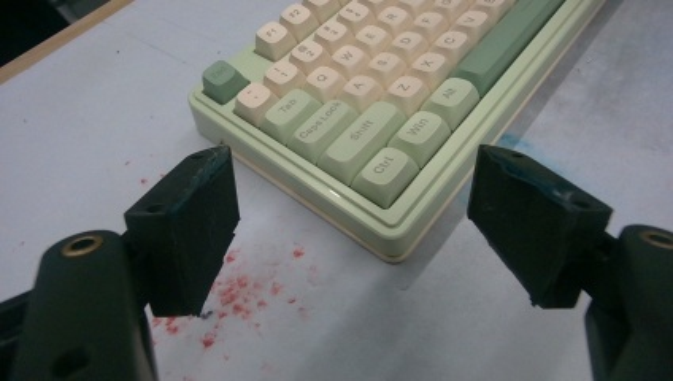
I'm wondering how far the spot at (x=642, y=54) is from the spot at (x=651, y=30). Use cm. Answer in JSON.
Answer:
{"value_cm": 2.1}
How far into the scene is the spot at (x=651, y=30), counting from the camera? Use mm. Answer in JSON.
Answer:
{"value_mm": 182}
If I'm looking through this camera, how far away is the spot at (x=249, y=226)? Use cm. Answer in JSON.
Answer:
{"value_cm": 16.5}
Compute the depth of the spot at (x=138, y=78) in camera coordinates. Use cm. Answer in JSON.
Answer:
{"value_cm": 26.2}
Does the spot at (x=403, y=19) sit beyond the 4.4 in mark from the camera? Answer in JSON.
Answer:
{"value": true}
